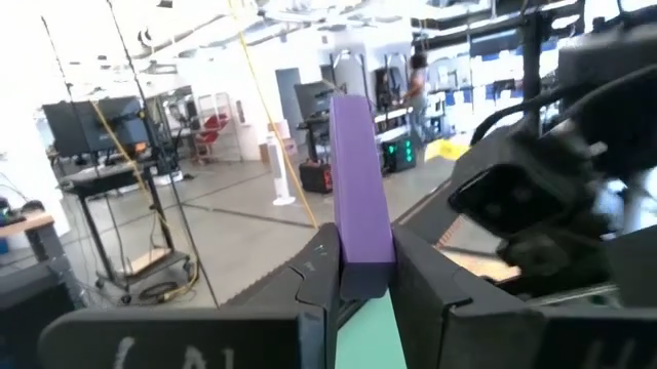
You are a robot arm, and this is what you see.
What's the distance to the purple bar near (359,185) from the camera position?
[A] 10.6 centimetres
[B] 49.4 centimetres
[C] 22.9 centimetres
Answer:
A
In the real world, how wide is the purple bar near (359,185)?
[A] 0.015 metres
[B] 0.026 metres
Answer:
A
